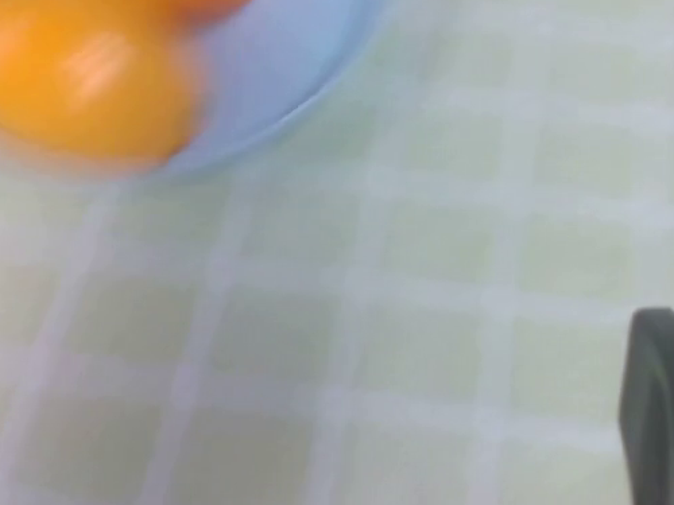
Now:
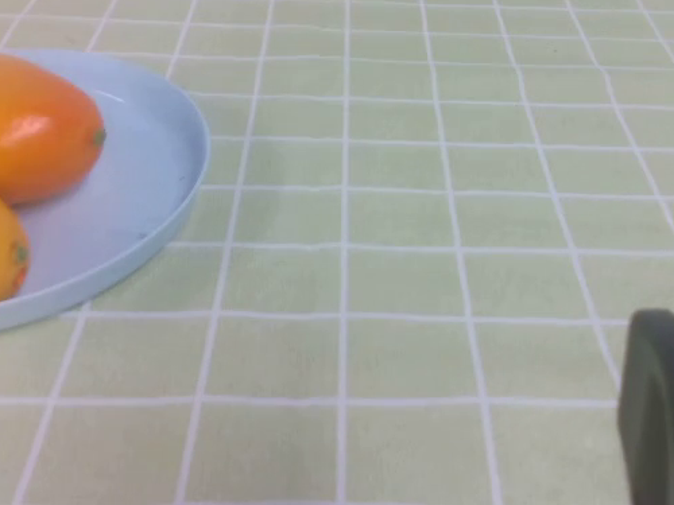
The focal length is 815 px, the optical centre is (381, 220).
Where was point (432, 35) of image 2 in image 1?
out of view
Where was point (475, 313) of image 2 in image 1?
[613, 231]
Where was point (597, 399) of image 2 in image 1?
out of view
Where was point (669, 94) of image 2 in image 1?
out of view
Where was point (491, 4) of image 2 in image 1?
out of view
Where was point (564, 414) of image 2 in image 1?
out of view
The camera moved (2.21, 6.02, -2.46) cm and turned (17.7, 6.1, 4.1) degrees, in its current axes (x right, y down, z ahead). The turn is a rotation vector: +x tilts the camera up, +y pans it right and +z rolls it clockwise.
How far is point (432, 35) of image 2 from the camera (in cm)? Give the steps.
Match in image 1: out of view, so can't triangulate
Estimated depth ≈ 53.6 cm
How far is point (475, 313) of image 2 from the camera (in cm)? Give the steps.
Match in image 1: (613, 231)
Lens distortion: small
Without the rotation = (613, 231) rotated by (-17.7, -6.1, -4.1) degrees = (540, 474)
Disparity in y = 474 - 313 = 161 px
Pixels from centre = 474 - 220 = 254 px
Depth = (focal length × move down - pixels from centre × move ahead) / disparity = (815 × 6.02 - 254 × (-2.46)) / 161 = (4906.3 - (-624.84)) / 161 = 5531.14 / 161 = 34.4 cm
